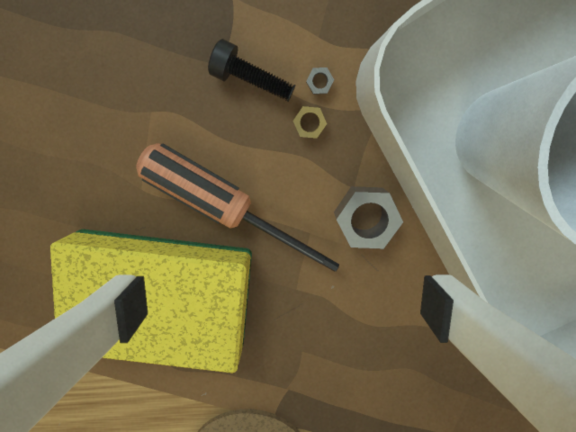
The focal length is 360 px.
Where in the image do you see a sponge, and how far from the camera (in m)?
[176, 294], 0.202 m

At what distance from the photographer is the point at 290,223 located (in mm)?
219

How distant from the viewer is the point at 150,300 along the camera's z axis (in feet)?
0.667

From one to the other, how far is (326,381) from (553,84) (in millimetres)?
212

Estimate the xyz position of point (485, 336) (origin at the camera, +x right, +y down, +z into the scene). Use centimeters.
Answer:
(5.1, 3.1, 9.2)

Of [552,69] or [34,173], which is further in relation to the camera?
[34,173]

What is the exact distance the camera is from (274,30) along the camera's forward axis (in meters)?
0.191

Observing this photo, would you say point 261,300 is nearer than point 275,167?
No

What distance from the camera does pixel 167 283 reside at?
0.200 metres

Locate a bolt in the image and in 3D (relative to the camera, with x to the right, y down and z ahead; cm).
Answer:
(232, 65), at (-2.8, -7.7, 18.4)

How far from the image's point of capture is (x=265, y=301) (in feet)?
0.764

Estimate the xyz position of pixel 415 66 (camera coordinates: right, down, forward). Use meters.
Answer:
(0.068, -0.080, 0.191)

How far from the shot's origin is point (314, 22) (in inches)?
7.47

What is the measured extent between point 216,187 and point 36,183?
11.6cm

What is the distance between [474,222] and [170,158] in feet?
0.583

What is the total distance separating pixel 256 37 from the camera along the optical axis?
0.192m

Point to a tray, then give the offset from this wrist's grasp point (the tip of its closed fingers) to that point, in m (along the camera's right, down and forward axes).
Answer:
[427,121], offset (0.078, -0.079, 0.075)

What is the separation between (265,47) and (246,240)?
111mm

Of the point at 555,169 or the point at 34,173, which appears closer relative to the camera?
the point at 555,169

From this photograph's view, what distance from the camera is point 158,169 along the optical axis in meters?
0.190

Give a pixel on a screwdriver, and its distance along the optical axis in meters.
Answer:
[210,194], 0.193 meters

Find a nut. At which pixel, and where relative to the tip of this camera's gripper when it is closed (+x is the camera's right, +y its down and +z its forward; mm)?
(375,232), offset (52, -17, 85)

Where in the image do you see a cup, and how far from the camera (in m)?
(521, 142), 0.125 m
